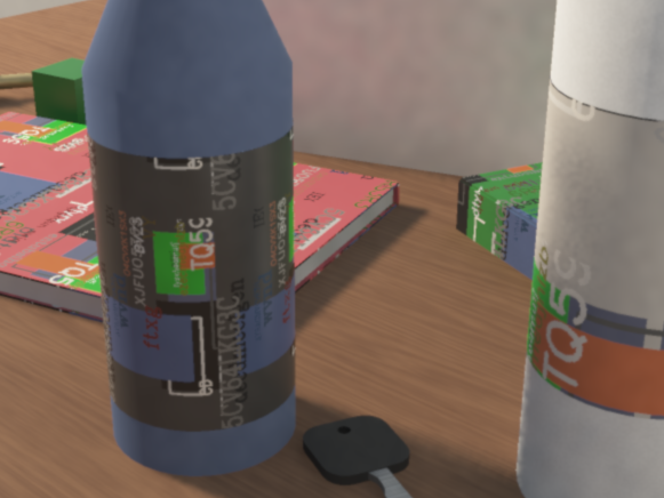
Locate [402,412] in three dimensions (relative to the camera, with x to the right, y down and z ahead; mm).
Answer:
(22, 50, 357)

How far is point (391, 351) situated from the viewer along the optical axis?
392 mm

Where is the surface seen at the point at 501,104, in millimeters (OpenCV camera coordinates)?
(75, -64, 519)

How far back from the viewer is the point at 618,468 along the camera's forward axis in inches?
11.43

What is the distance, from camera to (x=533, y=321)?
0.993 ft

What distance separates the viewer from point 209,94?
0.281 m

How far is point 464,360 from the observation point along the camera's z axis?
1.268 ft

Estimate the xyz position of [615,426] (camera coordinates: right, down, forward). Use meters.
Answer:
(0.069, 0.044, 0.286)

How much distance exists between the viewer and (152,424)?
32.2 centimetres

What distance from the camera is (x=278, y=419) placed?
1.094ft

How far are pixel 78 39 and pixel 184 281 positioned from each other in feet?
1.647

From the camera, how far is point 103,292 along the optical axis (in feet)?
1.050

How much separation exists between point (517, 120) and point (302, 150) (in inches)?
4.28

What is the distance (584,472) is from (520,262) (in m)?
0.159

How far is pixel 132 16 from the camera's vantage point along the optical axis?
283 millimetres
